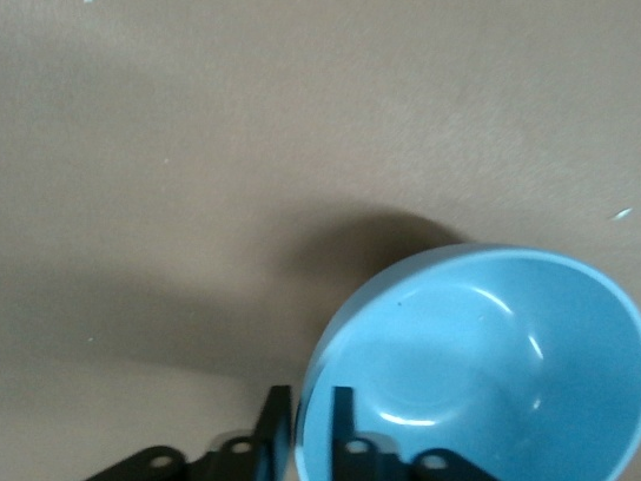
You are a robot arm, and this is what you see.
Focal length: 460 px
Find the blue bowl. Give the pixel, then the depth in centimeters. If something is missing from the image, reply None.
Answer: (489, 377), 19 cm
